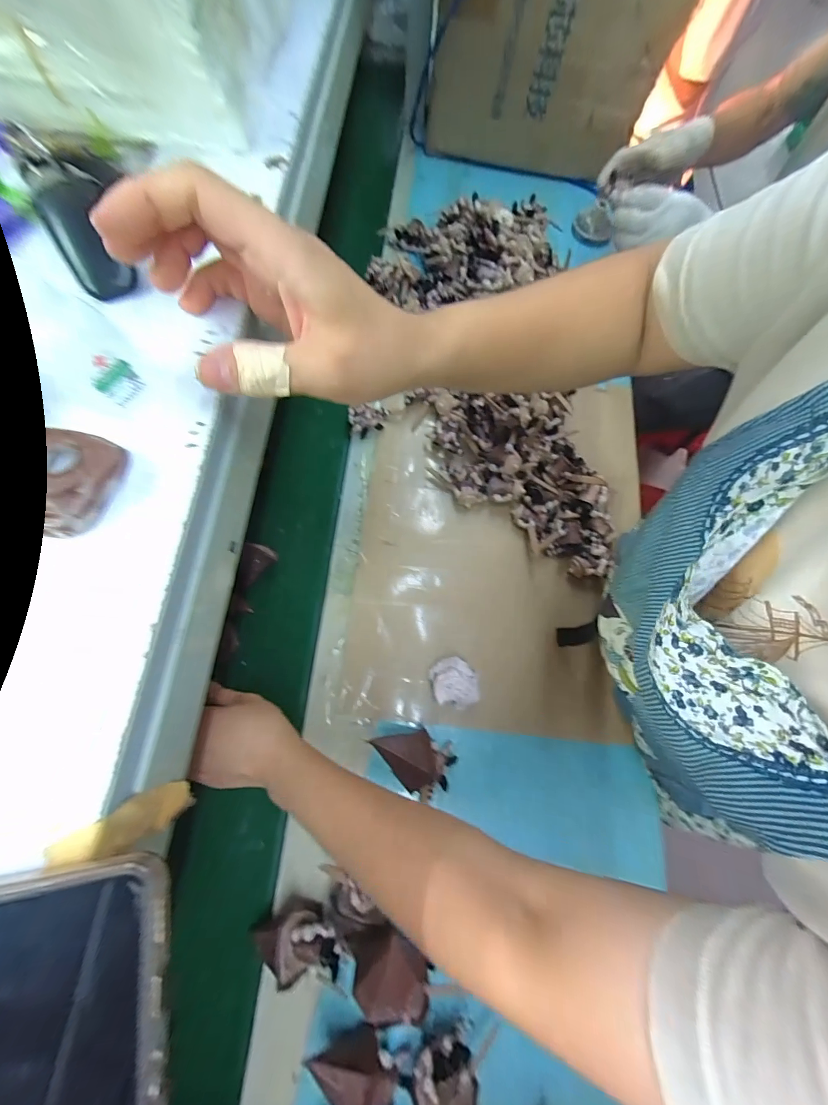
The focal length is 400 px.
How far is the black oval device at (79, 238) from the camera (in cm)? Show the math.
Edge pixels: (56, 172), (119, 299)
True size ≈ 7.4 cm
Size in pixels = sqrt((119 - 56)^2 + (299 - 172)^2) = 142 px
Distance from the camera = focal length * true size / size in pixels = 400 * 7.4 / 142 = 20.8 cm
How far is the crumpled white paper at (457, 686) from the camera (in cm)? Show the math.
Edge pixels: (454, 656), (454, 707)
True size ≈ 6.3 cm
Size in pixels = 707 - 656 = 51 px
Distance from the camera = focal length * true size / size in pixels = 400 * 6.3 / 51 = 49.4 cm
